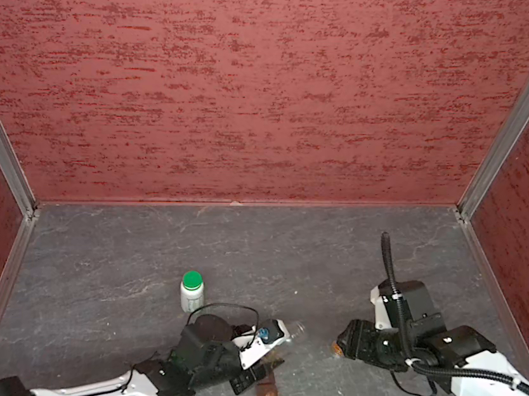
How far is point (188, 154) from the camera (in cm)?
113.8
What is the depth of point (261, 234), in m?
1.179
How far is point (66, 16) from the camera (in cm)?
88.3
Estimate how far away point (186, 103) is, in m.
1.024
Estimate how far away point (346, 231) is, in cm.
118.6
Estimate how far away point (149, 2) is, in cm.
85.4
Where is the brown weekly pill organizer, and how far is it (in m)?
(266, 389), 0.901 m
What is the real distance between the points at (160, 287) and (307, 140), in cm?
49.4
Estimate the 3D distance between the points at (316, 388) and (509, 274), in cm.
57.2
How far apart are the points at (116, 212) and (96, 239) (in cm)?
10.2
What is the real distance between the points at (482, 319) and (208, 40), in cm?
83.9
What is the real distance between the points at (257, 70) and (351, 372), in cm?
65.7
